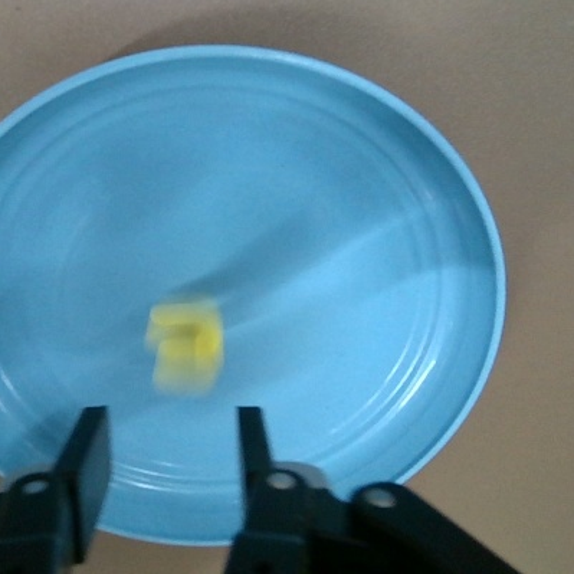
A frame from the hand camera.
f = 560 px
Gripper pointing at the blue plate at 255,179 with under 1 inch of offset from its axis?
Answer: No.
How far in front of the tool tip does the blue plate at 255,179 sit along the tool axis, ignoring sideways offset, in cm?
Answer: ~3.2 centimeters.
